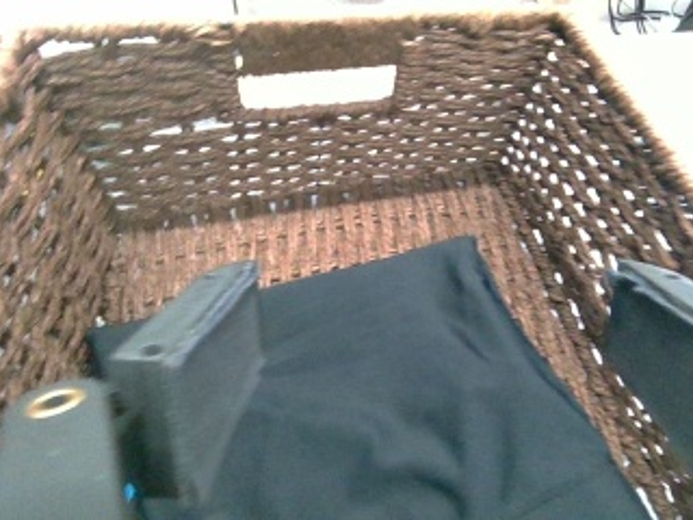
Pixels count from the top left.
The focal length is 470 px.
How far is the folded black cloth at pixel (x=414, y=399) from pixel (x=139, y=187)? From the folded black cloth at pixel (x=414, y=399) to pixel (x=139, y=187) it is 188 millimeters.
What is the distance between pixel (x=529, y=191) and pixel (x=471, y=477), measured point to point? In the real scene, pixel (x=529, y=191) and pixel (x=471, y=477) are separated by 171 millimeters, point to point.
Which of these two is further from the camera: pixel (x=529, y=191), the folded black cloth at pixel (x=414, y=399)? Of pixel (x=529, y=191) and the folded black cloth at pixel (x=414, y=399), the one farther from the camera is pixel (x=529, y=191).
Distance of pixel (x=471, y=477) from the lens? The z-distance from the camera to pixel (x=471, y=477) is 199 millimeters.
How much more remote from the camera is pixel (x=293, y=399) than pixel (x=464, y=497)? The depth of pixel (x=293, y=399) exceeds that of pixel (x=464, y=497) by 30 millimeters.
